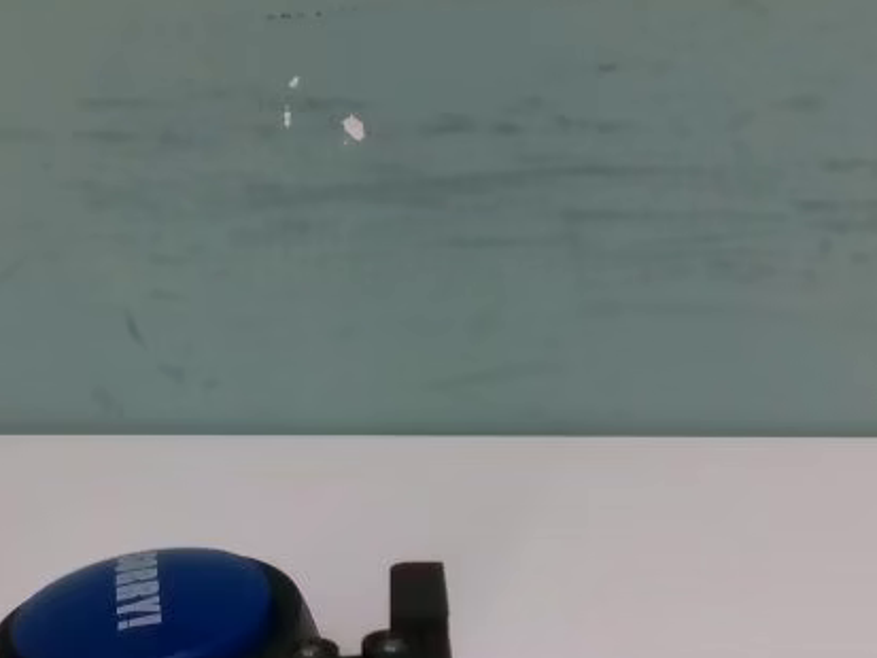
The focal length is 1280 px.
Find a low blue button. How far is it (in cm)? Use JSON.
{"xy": [136, 627], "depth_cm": 30.0}
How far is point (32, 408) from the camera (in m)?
0.564
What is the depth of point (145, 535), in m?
0.449
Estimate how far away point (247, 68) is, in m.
0.485
